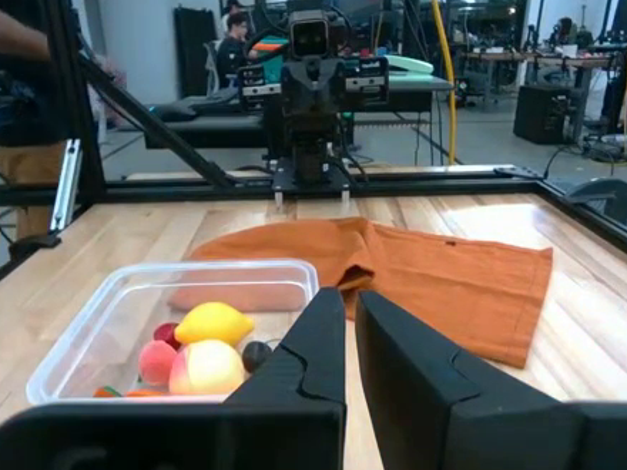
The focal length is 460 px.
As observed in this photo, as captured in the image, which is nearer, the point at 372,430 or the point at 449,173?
the point at 372,430

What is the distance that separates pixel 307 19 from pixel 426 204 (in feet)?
1.072

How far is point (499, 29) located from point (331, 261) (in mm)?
4618

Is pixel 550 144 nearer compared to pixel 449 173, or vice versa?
pixel 449 173

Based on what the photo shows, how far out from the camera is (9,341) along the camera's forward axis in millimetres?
399

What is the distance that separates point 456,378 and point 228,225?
0.599 meters

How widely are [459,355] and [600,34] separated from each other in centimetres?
465.2

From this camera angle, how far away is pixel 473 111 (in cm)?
507.8

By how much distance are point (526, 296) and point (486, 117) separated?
508.1 cm

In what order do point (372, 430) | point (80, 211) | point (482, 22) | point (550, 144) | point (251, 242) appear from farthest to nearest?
point (482, 22), point (550, 144), point (80, 211), point (251, 242), point (372, 430)

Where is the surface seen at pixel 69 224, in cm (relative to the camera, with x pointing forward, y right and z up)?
(66.1, -35.6, 1.6)

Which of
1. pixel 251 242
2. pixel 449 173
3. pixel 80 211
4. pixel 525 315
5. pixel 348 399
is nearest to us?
pixel 348 399

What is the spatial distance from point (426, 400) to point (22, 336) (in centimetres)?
44.6

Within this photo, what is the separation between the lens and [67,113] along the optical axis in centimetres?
67.8

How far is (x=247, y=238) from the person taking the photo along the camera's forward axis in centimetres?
55.3

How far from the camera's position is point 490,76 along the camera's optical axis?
4577mm

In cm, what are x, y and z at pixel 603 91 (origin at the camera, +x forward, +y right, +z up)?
(389.6, 238.8, 118.2)

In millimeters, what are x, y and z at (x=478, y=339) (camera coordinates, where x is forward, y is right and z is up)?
(397, 138, -88)

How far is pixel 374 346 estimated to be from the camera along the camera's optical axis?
8.6 centimetres

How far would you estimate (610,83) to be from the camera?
3728 mm

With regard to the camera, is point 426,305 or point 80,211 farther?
point 80,211

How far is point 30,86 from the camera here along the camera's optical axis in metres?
0.788

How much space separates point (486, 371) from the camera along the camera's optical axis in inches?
2.75
